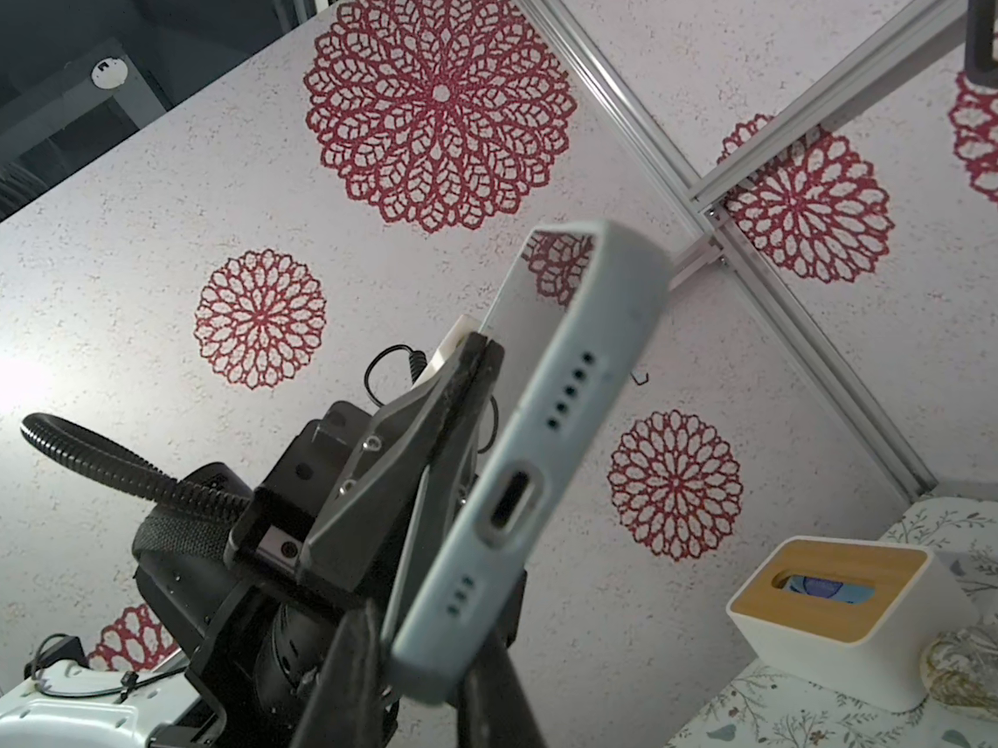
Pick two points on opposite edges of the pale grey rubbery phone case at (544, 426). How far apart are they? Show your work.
Physical span ≈ 6.3 cm
Edges: (454, 687), (615, 224)
Apparent span = sqrt((615 - 454)^2 + (687 - 224)^2) = 490 px
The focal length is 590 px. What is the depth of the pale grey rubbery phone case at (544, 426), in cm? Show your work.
Depth = focal length * physical span / apparent span = 590 * 6.3 / 490 = 7.6 cm
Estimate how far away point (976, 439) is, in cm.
63.2
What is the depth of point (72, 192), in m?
0.779
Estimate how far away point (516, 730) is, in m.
0.068
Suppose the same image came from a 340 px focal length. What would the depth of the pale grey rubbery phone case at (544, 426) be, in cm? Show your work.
Depth = focal length * physical span / apparent span = 340 * 6.3 / 490 = 4.4 cm
